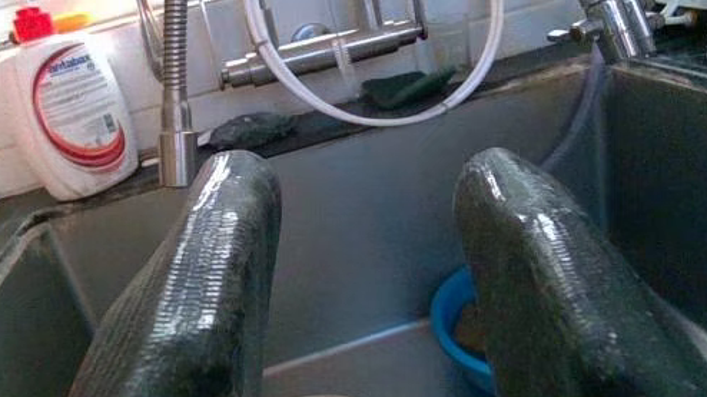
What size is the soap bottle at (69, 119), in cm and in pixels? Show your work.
Physical span ~ 15.9 cm
Edges: (24, 7), (98, 190)
Apparent span = sqrt((98 - 24)**2 + (190 - 7)**2) = 197 px
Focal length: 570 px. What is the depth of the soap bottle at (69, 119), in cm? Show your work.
Distance = focal length * physical span / apparent span = 570 * 15.9 / 197 = 46.0 cm
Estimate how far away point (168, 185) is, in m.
0.331
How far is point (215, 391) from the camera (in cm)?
5.7
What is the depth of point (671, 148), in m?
0.449
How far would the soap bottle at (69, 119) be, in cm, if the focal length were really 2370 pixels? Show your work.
Distance = focal length * physical span / apparent span = 2370 * 15.9 / 197 = 191.3 cm
